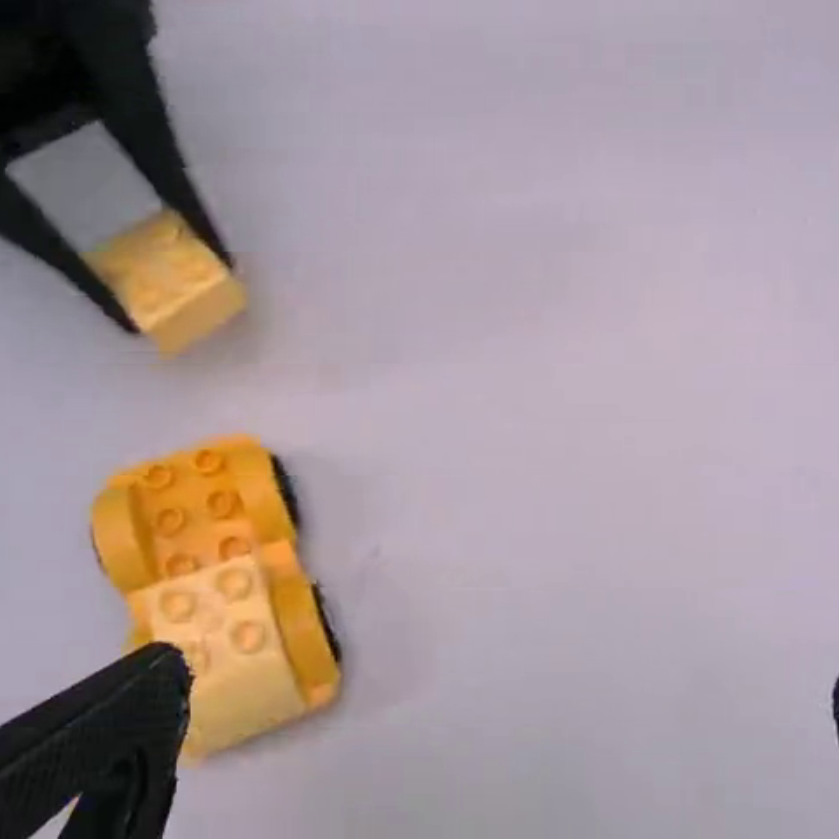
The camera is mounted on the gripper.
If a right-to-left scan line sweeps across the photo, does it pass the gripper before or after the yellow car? before
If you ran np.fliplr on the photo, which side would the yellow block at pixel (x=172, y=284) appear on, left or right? right
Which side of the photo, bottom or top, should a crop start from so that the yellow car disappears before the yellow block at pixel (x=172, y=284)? bottom
